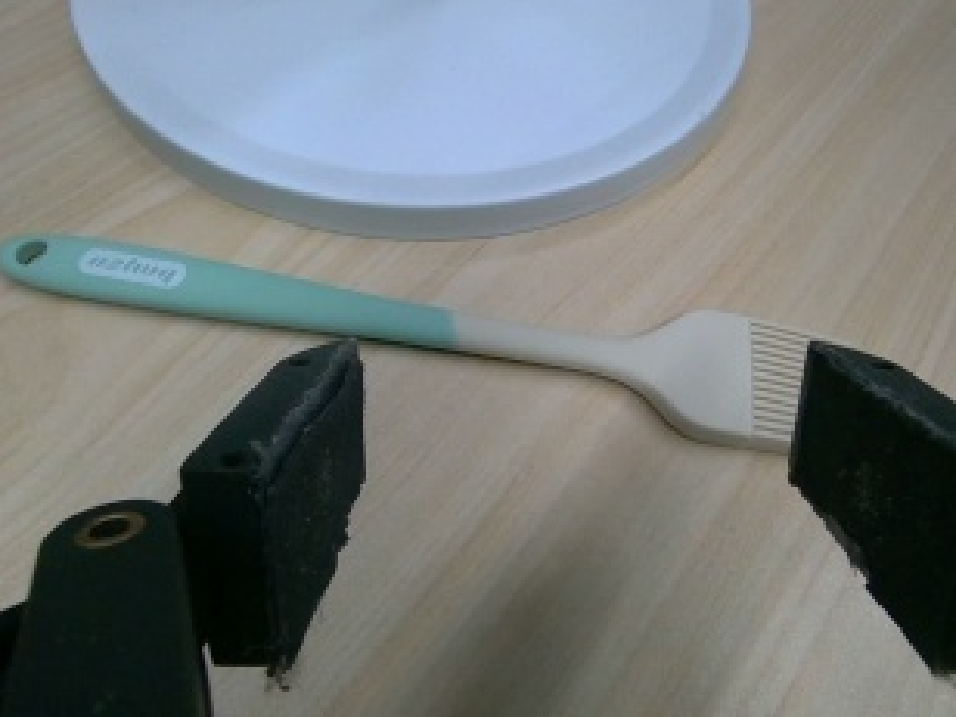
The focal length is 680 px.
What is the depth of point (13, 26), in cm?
20.0
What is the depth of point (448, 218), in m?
0.169
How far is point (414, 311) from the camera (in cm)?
15.5
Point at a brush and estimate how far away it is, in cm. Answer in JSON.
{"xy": [715, 364], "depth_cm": 15.4}
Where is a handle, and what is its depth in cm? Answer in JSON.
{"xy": [85, 268], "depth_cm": 15.2}
